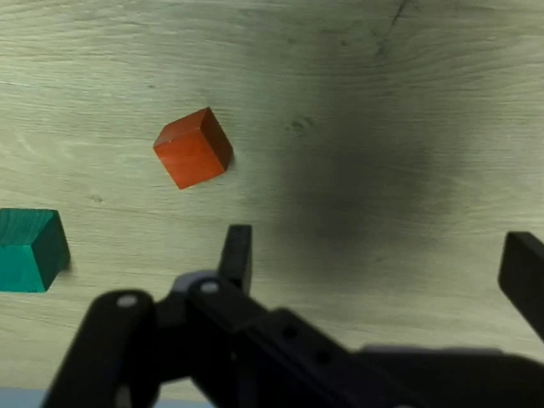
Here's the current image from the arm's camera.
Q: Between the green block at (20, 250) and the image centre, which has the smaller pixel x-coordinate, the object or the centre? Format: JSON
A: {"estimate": "the object"}
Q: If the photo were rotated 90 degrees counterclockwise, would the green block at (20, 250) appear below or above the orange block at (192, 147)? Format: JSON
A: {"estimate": "below"}
